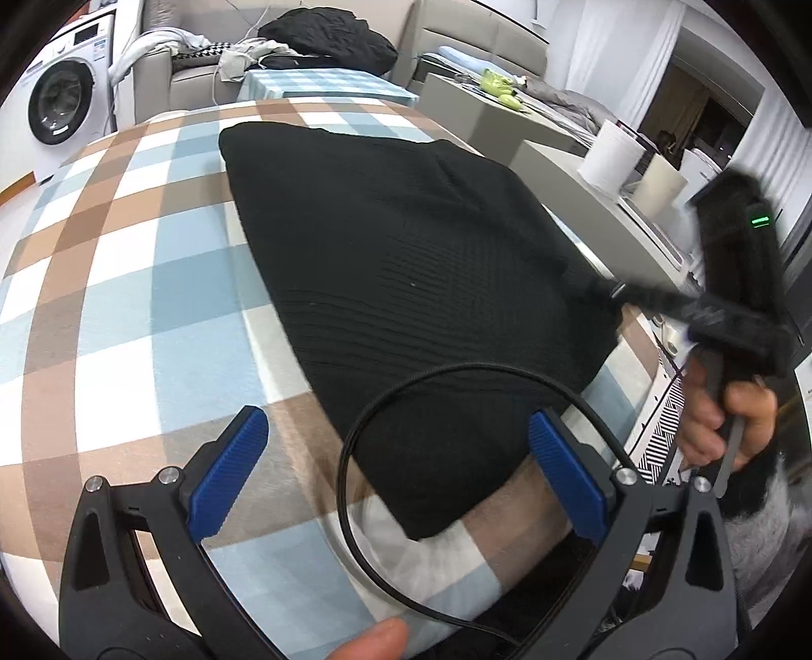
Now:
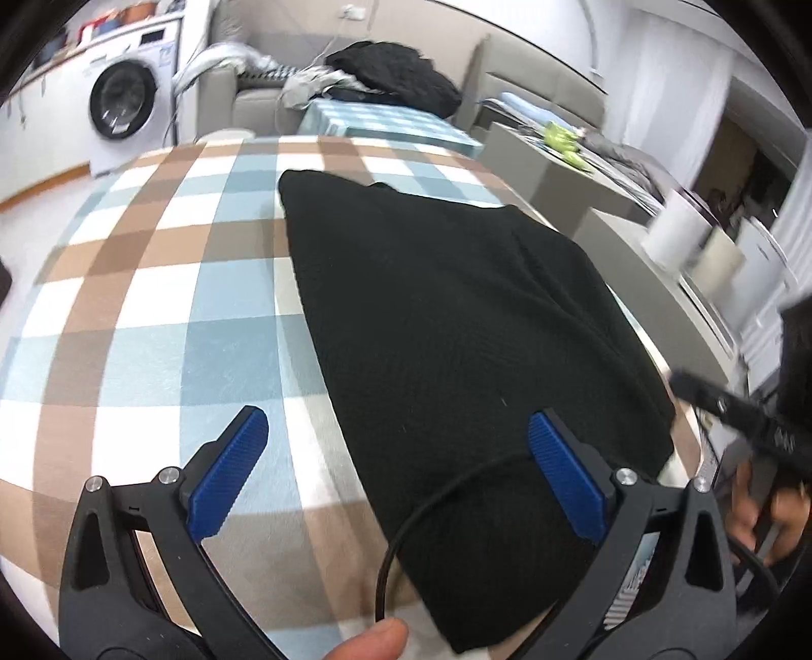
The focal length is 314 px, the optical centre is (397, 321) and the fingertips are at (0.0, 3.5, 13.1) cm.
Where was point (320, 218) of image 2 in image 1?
[261, 165]
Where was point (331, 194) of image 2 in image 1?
[269, 141]
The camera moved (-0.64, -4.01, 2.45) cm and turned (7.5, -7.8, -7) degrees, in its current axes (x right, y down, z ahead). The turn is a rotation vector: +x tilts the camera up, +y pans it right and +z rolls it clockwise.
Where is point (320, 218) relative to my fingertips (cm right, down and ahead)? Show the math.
In image 1: (261, 165)
Lens distortion: too large to triangulate
Depth by eye ≈ 28.5 cm
Right of the camera ≈ -7.4 cm
Down from the camera ≈ -10.0 cm
Offset = (right, down, depth) - fingertips = (-7.4, -10.0, 28.5) - (0.0, 3.5, 13.1) = (-7.4, -13.5, 15.4) cm
Would closing now pinch that exact spot? no
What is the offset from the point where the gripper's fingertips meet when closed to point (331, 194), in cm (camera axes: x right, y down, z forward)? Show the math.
In image 1: (269, 141)
Lens distortion: too large to triangulate
Depth by eye ≈ 31.6 cm
Right of the camera ≈ -7.2 cm
Down from the camera ≈ -13.8 cm
Offset = (right, down, depth) - fingertips = (-7.2, -13.8, 31.6) - (0.0, 3.5, 13.1) = (-7.2, -17.3, 18.5) cm
Would closing now pinch that exact spot? no
